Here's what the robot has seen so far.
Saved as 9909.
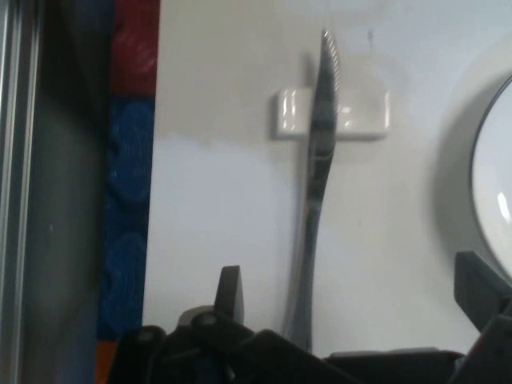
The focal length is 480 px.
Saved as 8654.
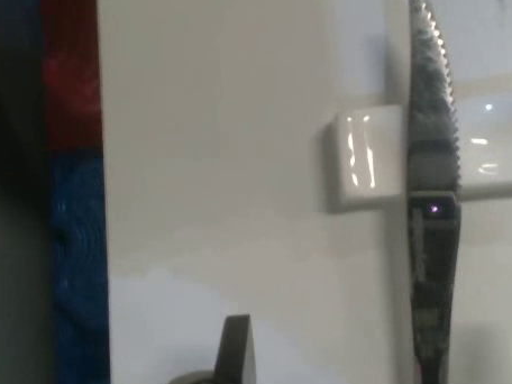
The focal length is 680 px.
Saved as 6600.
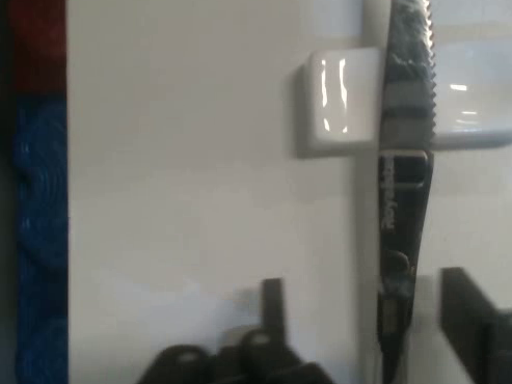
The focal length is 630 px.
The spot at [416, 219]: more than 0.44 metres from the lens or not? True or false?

False.

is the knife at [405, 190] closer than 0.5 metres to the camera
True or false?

True.

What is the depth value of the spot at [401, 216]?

About 0.201 metres.

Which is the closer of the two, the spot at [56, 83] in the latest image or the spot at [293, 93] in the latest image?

The spot at [293, 93] in the latest image.

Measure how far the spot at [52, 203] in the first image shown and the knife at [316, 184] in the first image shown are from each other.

About 0.343 metres.

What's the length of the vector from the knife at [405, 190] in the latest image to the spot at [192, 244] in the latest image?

About 0.074 metres.

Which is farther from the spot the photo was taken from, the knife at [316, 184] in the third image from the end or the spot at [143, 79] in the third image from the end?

The spot at [143, 79] in the third image from the end.

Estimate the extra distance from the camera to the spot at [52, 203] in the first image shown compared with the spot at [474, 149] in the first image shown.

About 0.241 metres.

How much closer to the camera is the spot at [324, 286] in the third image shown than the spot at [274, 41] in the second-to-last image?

0.035 metres.

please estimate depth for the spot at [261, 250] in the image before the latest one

About 0.240 metres.

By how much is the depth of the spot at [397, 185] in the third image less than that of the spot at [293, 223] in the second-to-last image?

0.039 metres.

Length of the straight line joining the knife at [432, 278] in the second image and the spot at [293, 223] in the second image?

About 0.052 metres.

